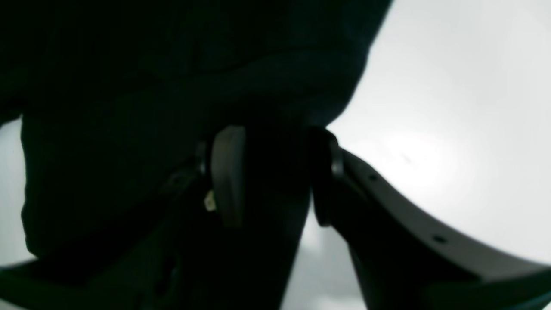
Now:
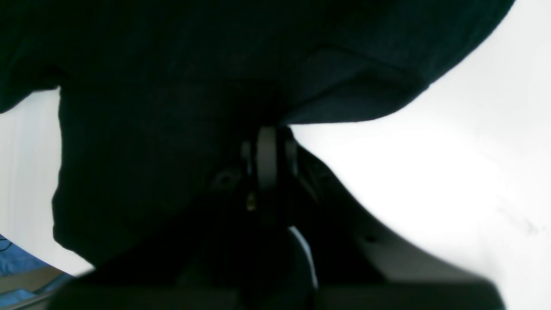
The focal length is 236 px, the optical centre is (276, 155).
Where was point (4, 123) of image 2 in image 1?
out of view
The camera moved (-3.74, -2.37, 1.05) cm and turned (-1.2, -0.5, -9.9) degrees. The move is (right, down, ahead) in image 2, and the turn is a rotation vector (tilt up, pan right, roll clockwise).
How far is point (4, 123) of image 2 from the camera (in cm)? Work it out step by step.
Same point in image 1: out of view, so can't triangulate
Depth: about 20.1 cm
